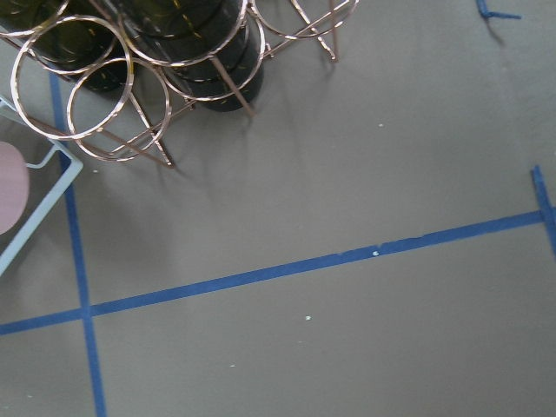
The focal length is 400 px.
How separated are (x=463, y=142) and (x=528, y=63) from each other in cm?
8.6

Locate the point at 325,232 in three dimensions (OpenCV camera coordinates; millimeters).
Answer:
(40, 18, 343)

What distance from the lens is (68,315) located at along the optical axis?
0.369 metres

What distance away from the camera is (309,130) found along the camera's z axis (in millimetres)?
355

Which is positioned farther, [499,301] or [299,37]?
[299,37]

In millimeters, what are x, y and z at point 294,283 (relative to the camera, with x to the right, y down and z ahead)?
(13, 62, 342)

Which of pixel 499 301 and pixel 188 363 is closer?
pixel 499 301

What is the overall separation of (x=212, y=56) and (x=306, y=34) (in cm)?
13.9

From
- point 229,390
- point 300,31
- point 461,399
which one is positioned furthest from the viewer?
point 300,31

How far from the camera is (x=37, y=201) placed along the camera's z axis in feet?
1.262

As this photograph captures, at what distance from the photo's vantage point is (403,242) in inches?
13.07

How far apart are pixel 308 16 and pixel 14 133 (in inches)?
12.11

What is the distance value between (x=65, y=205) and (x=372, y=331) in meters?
0.301

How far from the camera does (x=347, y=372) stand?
327 mm

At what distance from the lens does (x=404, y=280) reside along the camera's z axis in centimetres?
32.9

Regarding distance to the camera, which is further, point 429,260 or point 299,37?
point 299,37

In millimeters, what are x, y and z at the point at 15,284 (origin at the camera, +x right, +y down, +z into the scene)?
(-249, 70, 381)

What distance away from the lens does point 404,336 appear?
1.061 ft

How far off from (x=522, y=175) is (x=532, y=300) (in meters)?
0.099

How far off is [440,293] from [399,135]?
0.439 ft

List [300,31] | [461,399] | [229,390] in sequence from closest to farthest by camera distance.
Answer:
[461,399]
[229,390]
[300,31]

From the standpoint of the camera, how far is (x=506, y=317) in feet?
1.029

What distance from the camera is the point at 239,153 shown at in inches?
14.28
